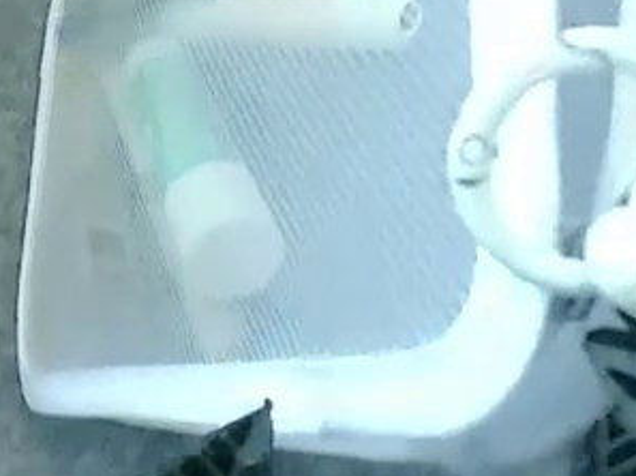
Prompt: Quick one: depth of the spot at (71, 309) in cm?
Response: 27.2cm.

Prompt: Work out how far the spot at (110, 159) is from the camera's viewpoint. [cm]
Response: 28.4cm.

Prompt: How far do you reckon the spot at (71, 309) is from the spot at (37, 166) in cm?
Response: 4.6cm.

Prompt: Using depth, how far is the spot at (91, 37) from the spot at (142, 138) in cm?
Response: 4.1cm.

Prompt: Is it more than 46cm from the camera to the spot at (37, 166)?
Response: No.

